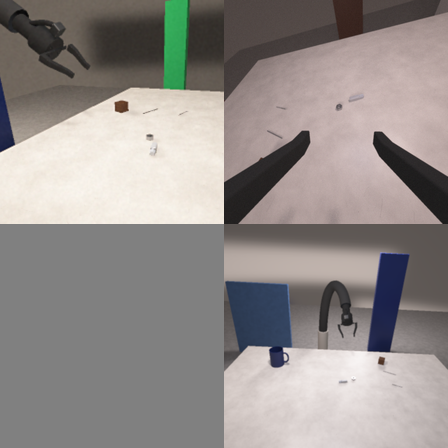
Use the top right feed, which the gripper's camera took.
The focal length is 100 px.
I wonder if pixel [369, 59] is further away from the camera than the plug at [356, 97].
yes
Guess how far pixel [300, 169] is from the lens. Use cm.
approximately 26.6 cm
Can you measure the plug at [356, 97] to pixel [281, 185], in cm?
approximately 31.5 cm
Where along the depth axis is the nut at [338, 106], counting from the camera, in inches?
approximately 13.9 in
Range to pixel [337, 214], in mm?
approximately 203 mm
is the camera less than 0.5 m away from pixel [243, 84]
no
